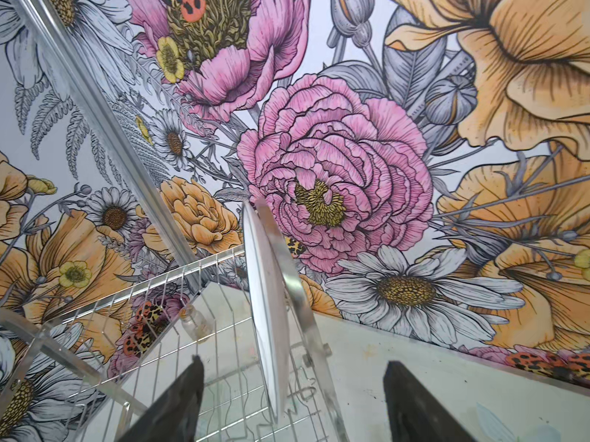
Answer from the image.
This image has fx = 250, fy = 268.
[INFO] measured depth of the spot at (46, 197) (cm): 48.3
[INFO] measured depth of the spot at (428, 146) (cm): 32.0
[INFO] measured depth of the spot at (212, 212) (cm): 60.2
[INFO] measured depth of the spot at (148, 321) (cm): 67.2
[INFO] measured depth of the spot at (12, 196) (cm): 44.3
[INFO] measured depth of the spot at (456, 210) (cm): 34.6
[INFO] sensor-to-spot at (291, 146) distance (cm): 41.1
